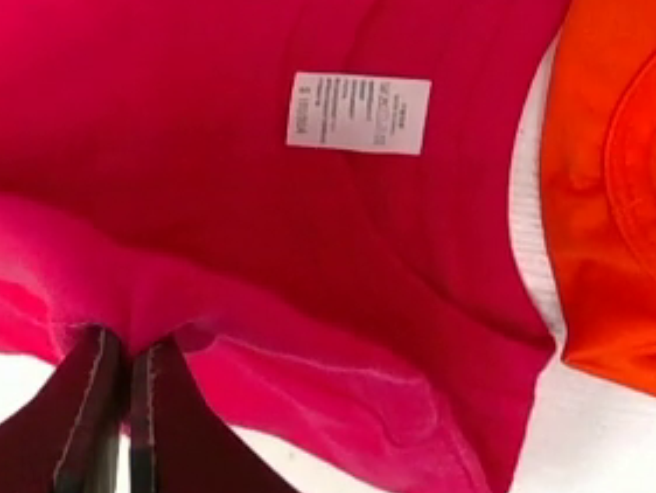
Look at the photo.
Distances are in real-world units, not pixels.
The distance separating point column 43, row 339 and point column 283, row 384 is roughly 11 cm.
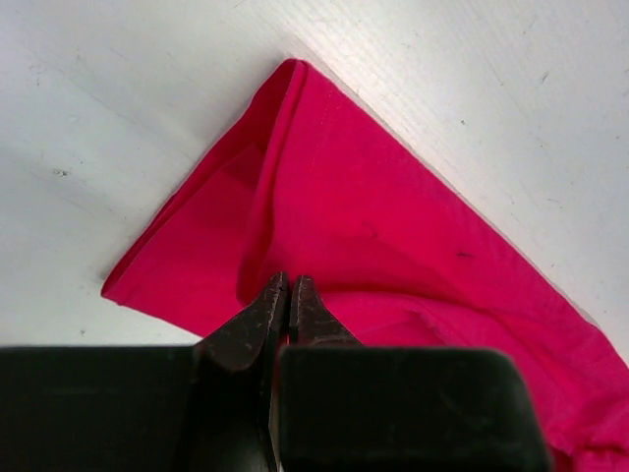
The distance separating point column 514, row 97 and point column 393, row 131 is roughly 7 cm.
